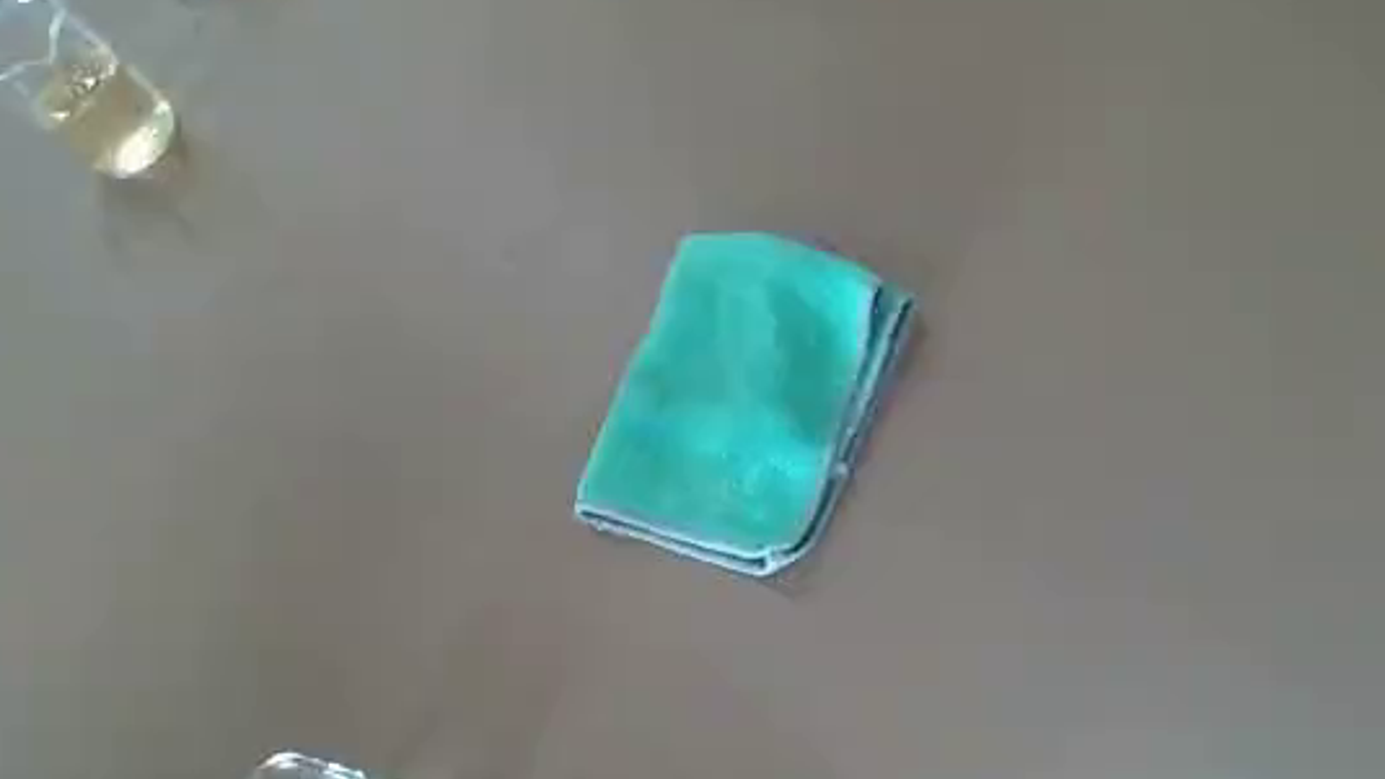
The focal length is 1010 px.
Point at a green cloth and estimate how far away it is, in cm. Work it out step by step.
Location: (746, 399)
Edges: (683, 548), (807, 247)
Size in the image = sqrt((807 - 683)^2 + (548 - 247)^2) = 326 px
Physical size ≈ 14.5 cm
Depth = focal length * physical size / size in the image = 1010 * 14.5 / 326 = 44.9 cm
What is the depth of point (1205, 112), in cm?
44.2
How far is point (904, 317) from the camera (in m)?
0.44
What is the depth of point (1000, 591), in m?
0.39
